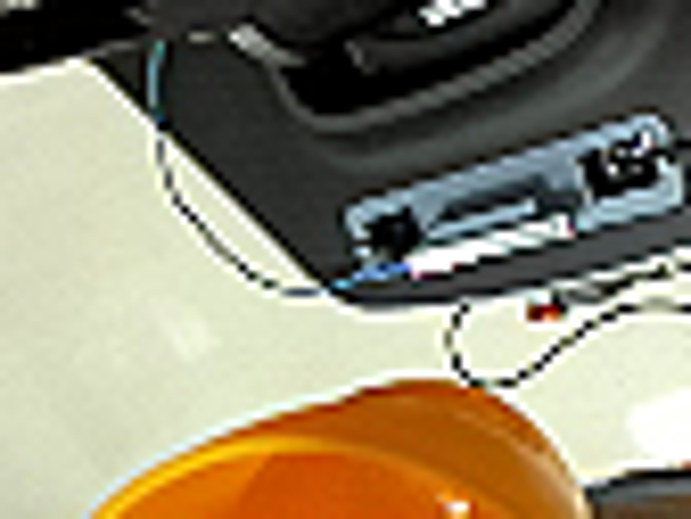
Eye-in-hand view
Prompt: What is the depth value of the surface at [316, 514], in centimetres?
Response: 17.7 cm.

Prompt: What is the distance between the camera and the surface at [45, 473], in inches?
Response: 58.7 in.

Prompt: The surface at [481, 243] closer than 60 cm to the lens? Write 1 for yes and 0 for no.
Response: 1

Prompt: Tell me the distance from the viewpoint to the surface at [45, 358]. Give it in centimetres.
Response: 129.5 cm.

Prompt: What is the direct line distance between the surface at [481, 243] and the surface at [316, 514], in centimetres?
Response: 26.6 cm.

